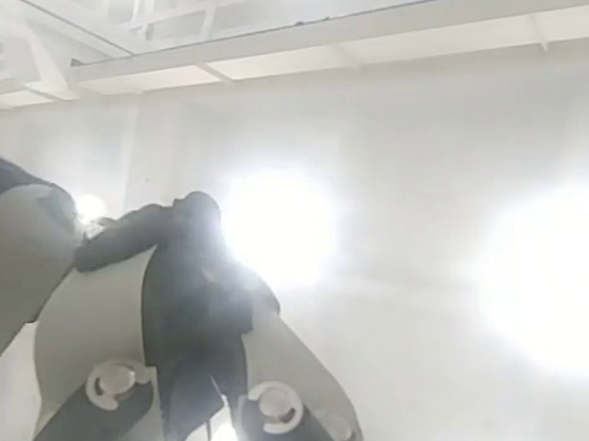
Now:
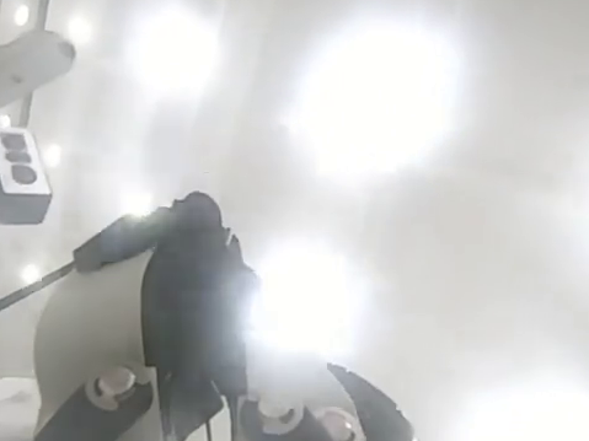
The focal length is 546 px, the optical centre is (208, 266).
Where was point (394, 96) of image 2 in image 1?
[291, 227]
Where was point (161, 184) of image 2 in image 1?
hidden
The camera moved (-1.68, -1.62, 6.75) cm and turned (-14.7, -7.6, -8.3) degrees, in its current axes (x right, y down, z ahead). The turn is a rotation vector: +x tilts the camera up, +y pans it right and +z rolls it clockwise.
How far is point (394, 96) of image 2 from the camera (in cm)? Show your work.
Match in image 1: (291, 227)
Lens distortion: small
Corrected for the turn = (291, 227) rotated by (14.7, 7.6, 8.3) degrees = (390, 96)
Disparity in x = 390 − 394 = -4 px, too small to triangulate
Depth ≈ 556.9 cm
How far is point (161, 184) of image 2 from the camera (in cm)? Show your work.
Match in image 1: hidden, so can't triangulate
Depth ≈ 743.1 cm
